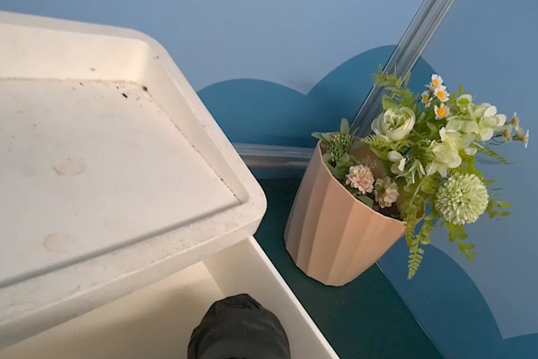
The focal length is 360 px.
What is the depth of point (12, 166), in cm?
20.7
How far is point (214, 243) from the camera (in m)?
0.239
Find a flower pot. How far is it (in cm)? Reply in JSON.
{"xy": [339, 235], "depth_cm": 50.9}
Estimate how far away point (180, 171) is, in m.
0.267
